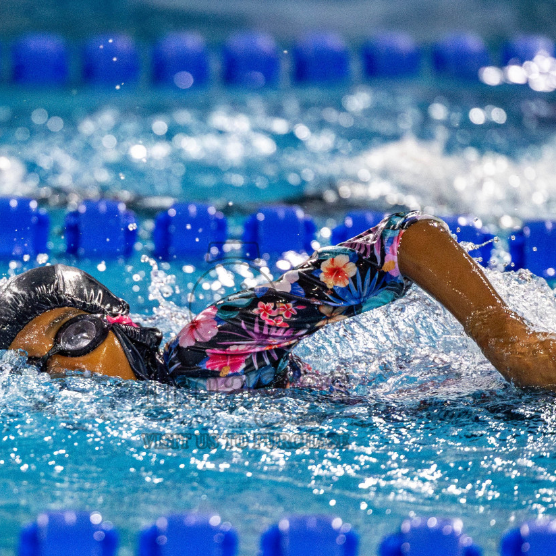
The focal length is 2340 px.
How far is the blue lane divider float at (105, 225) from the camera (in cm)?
928.9
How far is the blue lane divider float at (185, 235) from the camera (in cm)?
935.9
